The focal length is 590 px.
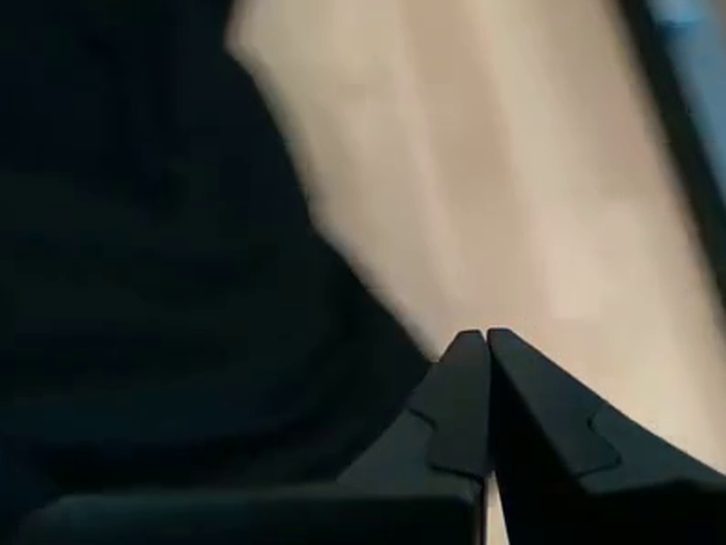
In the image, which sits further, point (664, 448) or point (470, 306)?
point (470, 306)

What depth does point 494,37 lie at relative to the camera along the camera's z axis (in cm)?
37.3

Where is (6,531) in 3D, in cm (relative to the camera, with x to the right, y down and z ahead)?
(-15.4, 11.3, 27.4)

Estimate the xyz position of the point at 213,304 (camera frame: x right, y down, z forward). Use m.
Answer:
(-0.076, 0.016, 0.315)

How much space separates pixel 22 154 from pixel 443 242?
0.759ft

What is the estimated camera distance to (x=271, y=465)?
0.957ft

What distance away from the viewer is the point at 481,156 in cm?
35.0

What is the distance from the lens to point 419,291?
1.074ft

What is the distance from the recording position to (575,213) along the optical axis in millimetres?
342

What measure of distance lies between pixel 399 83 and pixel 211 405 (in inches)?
8.41

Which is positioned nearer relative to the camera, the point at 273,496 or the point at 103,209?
the point at 273,496

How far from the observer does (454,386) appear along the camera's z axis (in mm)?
79

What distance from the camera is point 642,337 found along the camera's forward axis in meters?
0.324

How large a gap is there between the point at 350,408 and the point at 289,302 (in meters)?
0.063

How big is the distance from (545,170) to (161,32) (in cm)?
23.9

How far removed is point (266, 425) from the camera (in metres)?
0.294

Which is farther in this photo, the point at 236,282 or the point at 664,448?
the point at 236,282

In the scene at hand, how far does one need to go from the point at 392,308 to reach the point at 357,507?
28.8cm

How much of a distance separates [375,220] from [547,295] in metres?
0.107

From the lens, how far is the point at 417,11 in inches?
14.76

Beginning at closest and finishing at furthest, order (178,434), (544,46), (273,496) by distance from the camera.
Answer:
(273,496) < (178,434) < (544,46)

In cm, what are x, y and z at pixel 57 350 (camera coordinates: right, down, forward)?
(-14.7, 3.8, 30.3)

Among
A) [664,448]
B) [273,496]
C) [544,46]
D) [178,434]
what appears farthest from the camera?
[544,46]
